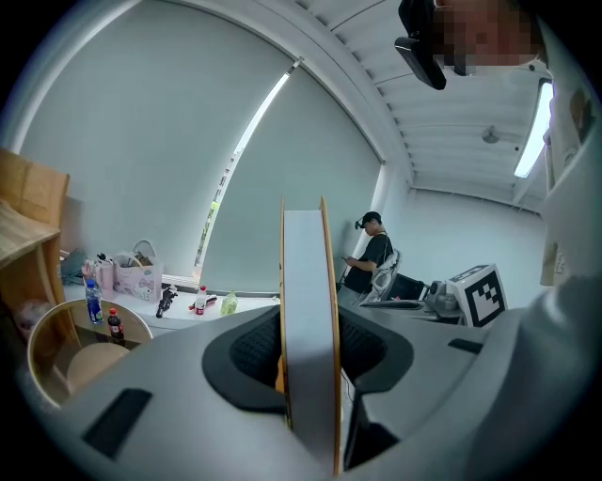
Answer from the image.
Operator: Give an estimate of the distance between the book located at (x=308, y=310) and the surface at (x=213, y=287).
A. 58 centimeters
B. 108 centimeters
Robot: B. 108 centimeters
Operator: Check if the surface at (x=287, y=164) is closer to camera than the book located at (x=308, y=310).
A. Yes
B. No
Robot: B. No
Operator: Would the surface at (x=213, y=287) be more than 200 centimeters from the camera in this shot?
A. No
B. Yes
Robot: A. No
